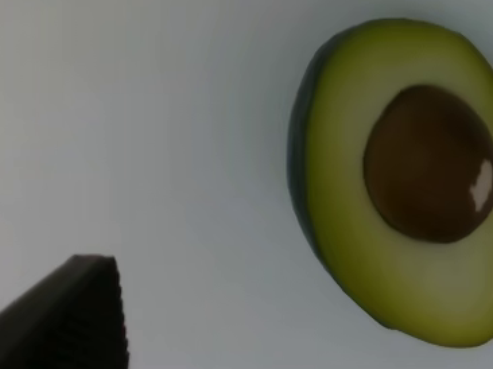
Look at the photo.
am I lined up on the avocado to within 0.01 m
Answer: No
